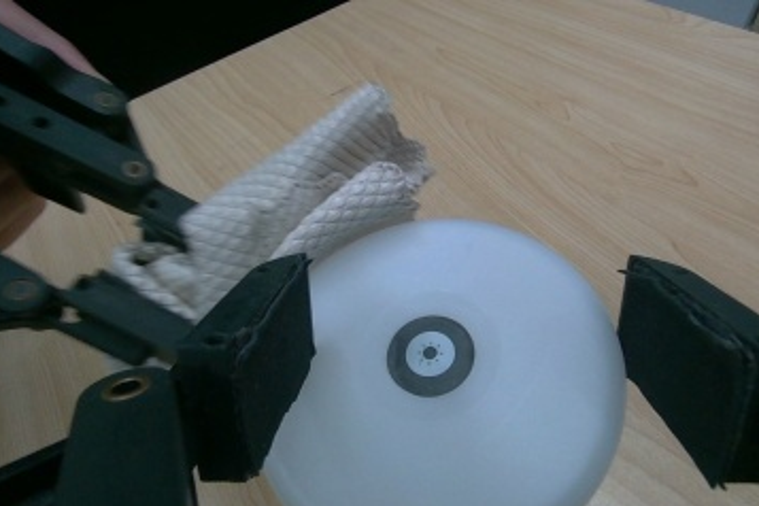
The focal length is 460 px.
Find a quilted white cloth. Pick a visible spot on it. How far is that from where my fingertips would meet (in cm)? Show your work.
Where the fingertips would meet: pixel (463, 281), depth ≈ 11.2 cm
Quilted white cloth: pixel (332, 188), depth ≈ 12.7 cm
Forward = object depth - fingertip depth = 12.7 - 11.2 = 1.5 cm
Right of the fingertips ≈ -3.5 cm
Down from the fingertips ≈ -2.5 cm
Straight-line distance = sqrt(forward^2 + right^2 + down^2) = sqrt(1.5^2 + (-3.5)^2 + (-2.5)^2) = 4.6 cm
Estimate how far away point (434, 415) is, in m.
0.096
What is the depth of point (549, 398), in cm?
9.5
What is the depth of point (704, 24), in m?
0.396
